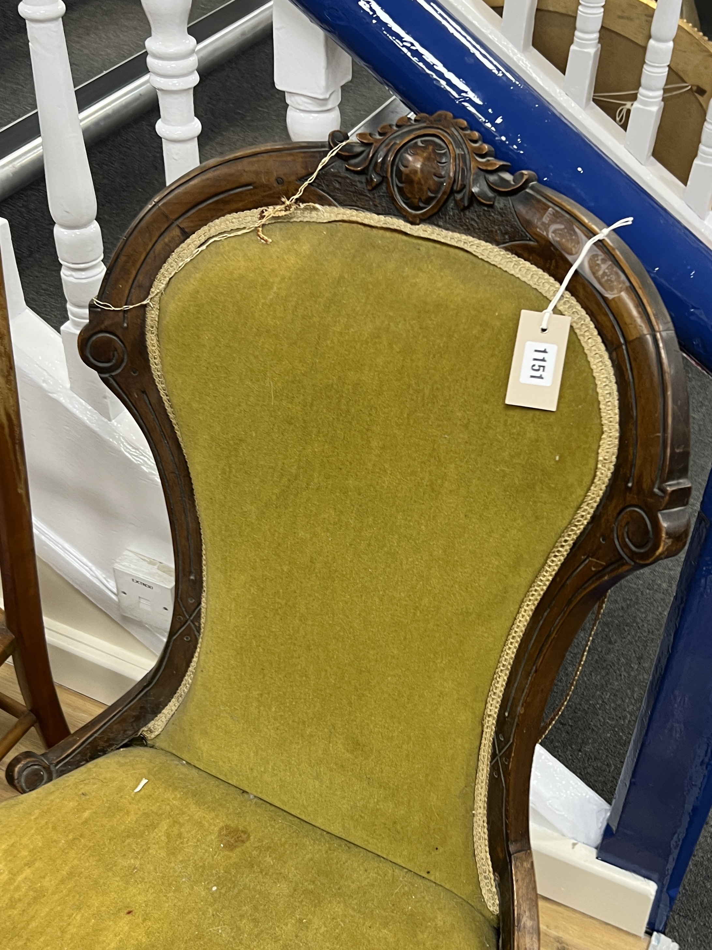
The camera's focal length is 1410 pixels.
For this image, determine the depth of the upholstered chair back. I need it in millimeters.
975 millimeters
Could you estimate how far the carved crest motif is from the camera? I need it in millimeters.
876 millimeters
Looking at the picture, what's the actual width of the auction label tag? I need it in millimeters.
31 millimeters
Please estimate the real-world length of the auction label tag, taking its longest visible dimension. I need it in millimeters.
59 millimeters
Tell me how long the small white box is, end to end. I need it in millimeters.
94 millimeters
What's the distance from my viewpoint to the auction label tag? I need it in millimeters.
871 millimeters
how wide would u say the upholstered chair back is
I need it in millimeters.
273 millimeters
real length of the carved crest motif? I need it in millimeters.
130 millimeters
